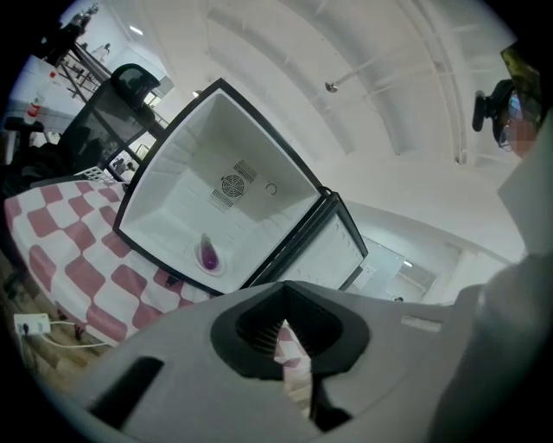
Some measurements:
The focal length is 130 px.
Q1. the depth at the surface at (x=277, y=113) (cm)? Digits only.
A1. 343

Q2. Depth reading at the surface at (x=276, y=264) (cm)? Digits only.
A2. 35

Q3. Quick one: depth of the surface at (x=293, y=269) (cm)? Digits only.
A3. 38

